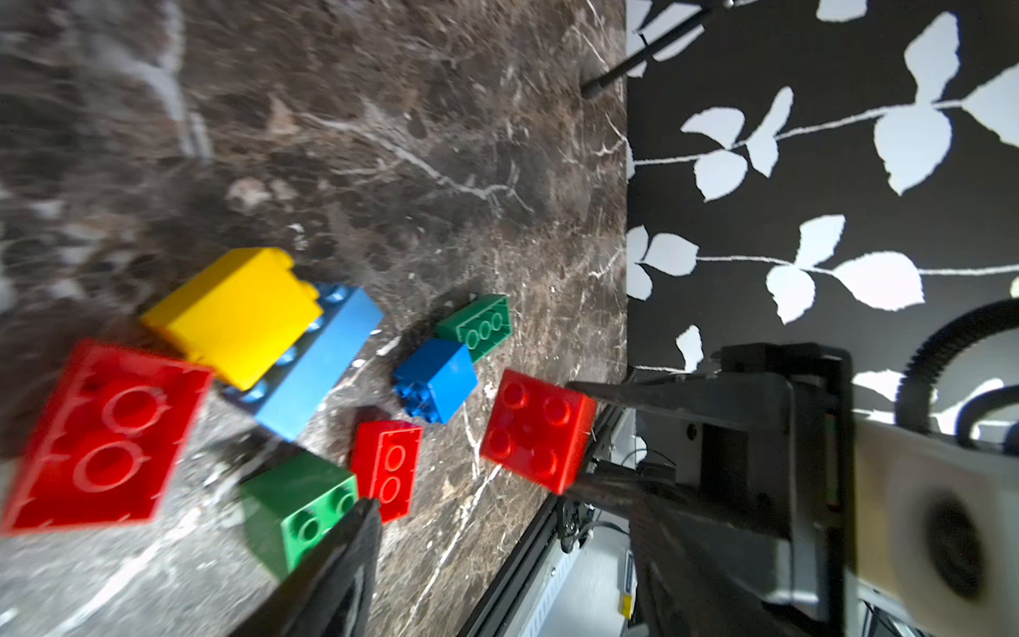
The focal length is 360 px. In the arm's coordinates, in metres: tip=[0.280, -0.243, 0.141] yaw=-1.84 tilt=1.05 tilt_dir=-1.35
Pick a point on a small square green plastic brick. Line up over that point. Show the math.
Small square green plastic brick: at (299, 498)
Going straight down, the gripper lands at: (306, 433)
Gap right in the image ≈ -0.002 m
Gap up in the image ≈ -0.026 m
Image right, in the arm's axes = (cos(yaw), sin(yaw)) = (cos(-1.84), sin(-1.84)) = (-0.266, -0.964)
Image up, in the arm's axes = (-sin(yaw), cos(yaw)) = (0.964, -0.266)
Move = gap right × image right + gap up × image up = -0.002 × (-0.266, -0.964) + (-0.026) × (0.964, -0.266) = (-0.025, 0.009) m
Target = tip + move = (0.280, -0.243) + (-0.025, 0.009) = (0.255, -0.234) m
Distance to move = √((-0.025)² + 0.009²) = 0.027 m
Lined up to begin with (within 0.02 m)? 0.027 ≥ 0.02, so no
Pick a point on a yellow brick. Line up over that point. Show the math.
Yellow brick: at (242, 310)
Going straight down, the gripper lands at: (306, 433)
Gap right in the image ≈ -0.022 m
Gap up in the image ≈ 0.049 m
Image right, in the arm's axes = (cos(yaw), sin(yaw)) = (cos(-1.84), sin(-1.84)) = (-0.266, -0.964)
Image up, in the arm's axes = (-sin(yaw), cos(yaw)) = (0.964, -0.266)
Move = gap right × image right + gap up × image up = -0.022 × (-0.266, -0.964) + 0.049 × (0.964, -0.266) = (0.053, 0.008) m
Target = tip + move = (0.280, -0.243) + (0.053, 0.008) = (0.333, -0.235) m
Distance to move = √(0.053² + 0.008²) = 0.054 m
Lined up to begin with (within 0.02 m)? 0.054 ≥ 0.02, so no
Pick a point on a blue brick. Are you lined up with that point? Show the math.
Blue brick: at (437, 379)
Going straight down, the gripper lands at: (306, 433)
Gap right in the image ≈ 0.077 m
Gap up in the image ≈ 0.006 m
Image right, in the arm's axes = (cos(yaw), sin(yaw)) = (cos(-1.84), sin(-1.84)) = (-0.266, -0.964)
Image up, in the arm's axes = (-sin(yaw), cos(yaw)) = (0.964, -0.266)
Move = gap right × image right + gap up × image up = 0.077 × (-0.266, -0.964) + 0.006 × (0.964, -0.266) = (-0.015, -0.076) m
Target = tip + move = (0.280, -0.243) + (-0.015, -0.076) = (0.265, -0.319) m
Distance to move = √((-0.015)² + (-0.076)²) = 0.077 m
Lined up (within 0.02 m)? 0.077 ≥ 0.02, so no
